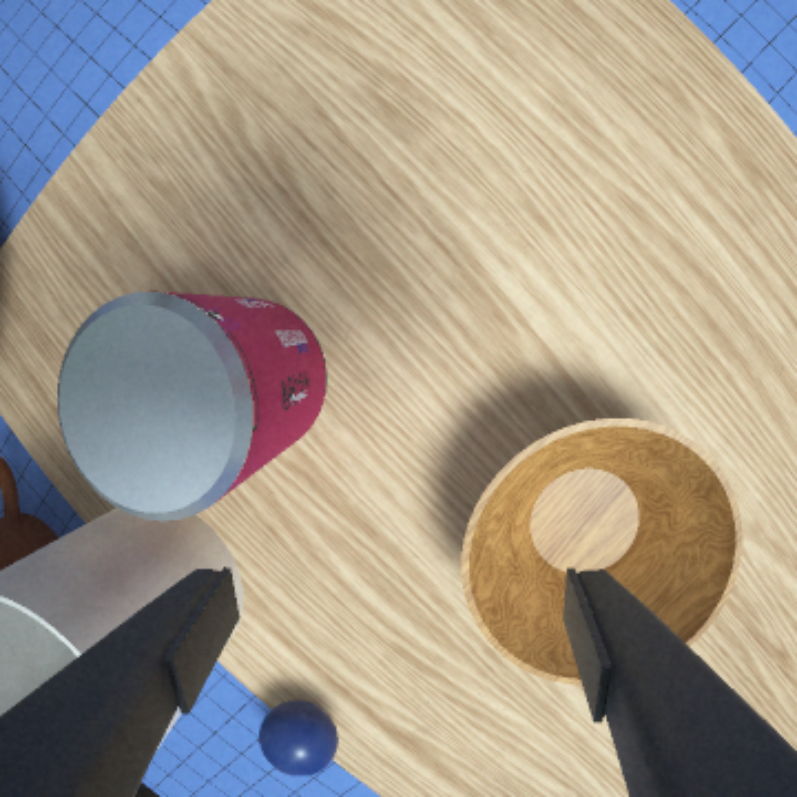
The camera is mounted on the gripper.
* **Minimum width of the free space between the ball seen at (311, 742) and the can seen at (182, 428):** 13.2 cm
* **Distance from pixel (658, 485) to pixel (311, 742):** 21.1 cm
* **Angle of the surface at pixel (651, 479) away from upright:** 33 degrees
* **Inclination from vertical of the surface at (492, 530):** 29 degrees
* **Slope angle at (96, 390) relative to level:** 0 degrees
